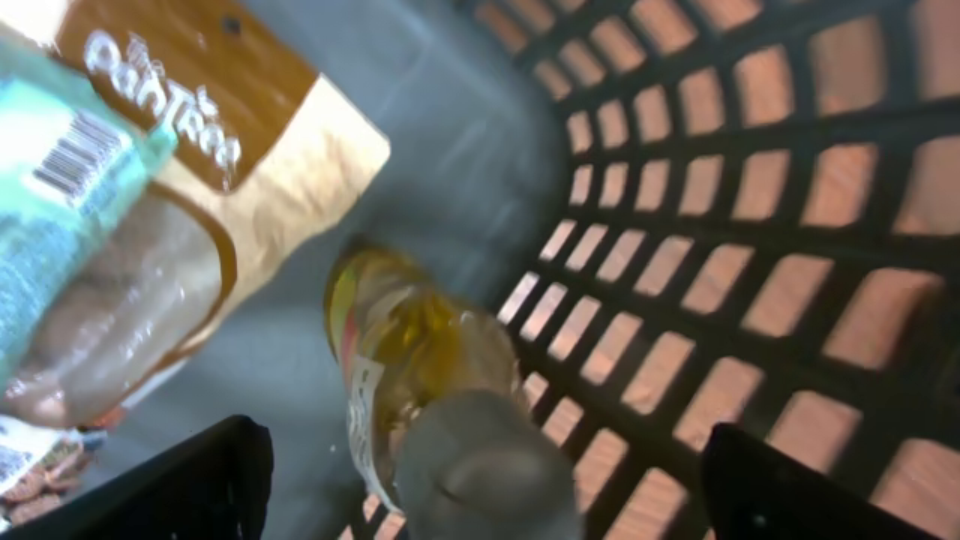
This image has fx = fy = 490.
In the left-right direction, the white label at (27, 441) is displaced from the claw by 16cm left.
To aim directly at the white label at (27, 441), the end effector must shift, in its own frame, down.
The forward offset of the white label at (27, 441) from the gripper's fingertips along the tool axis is 6cm.
